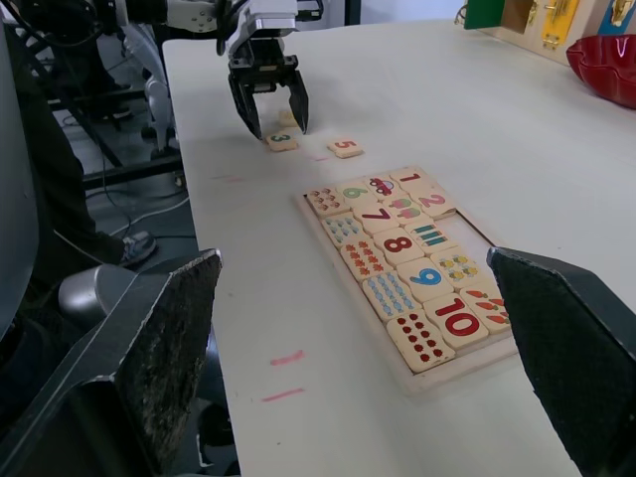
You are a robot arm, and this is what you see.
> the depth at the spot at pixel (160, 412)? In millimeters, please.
66mm
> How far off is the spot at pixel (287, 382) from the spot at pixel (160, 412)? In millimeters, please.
159mm
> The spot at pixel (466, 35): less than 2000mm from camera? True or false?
True
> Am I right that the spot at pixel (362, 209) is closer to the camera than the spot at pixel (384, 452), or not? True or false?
False
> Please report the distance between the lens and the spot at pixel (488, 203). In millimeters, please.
330mm
